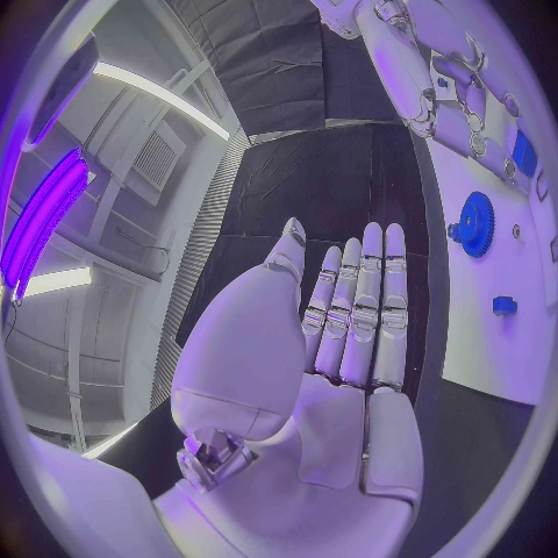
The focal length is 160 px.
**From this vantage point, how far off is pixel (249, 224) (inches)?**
41.2 in

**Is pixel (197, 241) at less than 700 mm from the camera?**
no

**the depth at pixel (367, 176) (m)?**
0.740 m

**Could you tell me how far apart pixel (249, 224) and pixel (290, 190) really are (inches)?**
13.1 in

